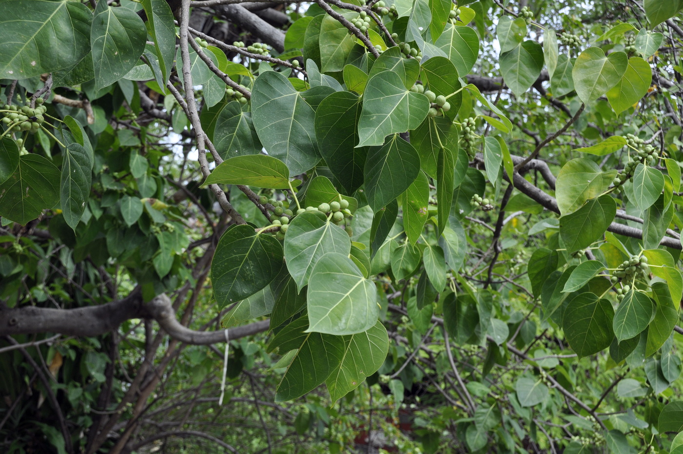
The spot at (569, 206) has a depth from the camera of 95.4 centimeters.
The green fruit cluster at (635, 160) has a depth from the camera of 98.6 centimeters.
The green leaf at (284, 122) has a depth from the camera of 71.0 centimeters.
The spot at (352, 83) has a depth from the camera of 73.3 centimeters.
